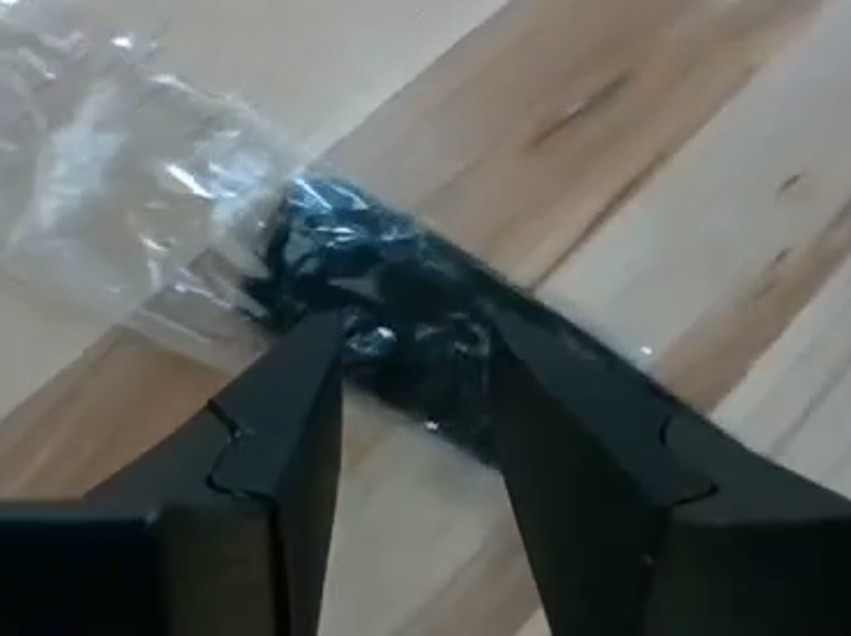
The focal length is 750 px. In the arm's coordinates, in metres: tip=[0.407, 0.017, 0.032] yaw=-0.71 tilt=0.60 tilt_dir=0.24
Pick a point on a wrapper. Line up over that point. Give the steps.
Wrapper: at (65, 173)
Spot straight below the gripper: (372, 353)
Gap right in the image: about -0.049 m
Gap up in the image: about 0.026 m
Image right, in the arm's axes = (cos(yaw), sin(yaw)) = (cos(-0.71), sin(-0.71)) = (0.758, -0.652)
Image up, in the arm's axes = (-sin(yaw), cos(yaw)) = (0.652, 0.758)
Move = gap right * image right + gap up * image up = -0.049 * (0.758, -0.652) + 0.026 * (0.652, 0.758) = (-0.020, 0.052) m
Target = tip + move = (0.407, 0.017) + (-0.020, 0.052) = (0.387, 0.069) m
Distance to move = sqrt((-0.020)^2 + 0.052^2) = 0.056 m
Lined up before moving (within 0.02 m)? 0.056 >= 0.02, so no
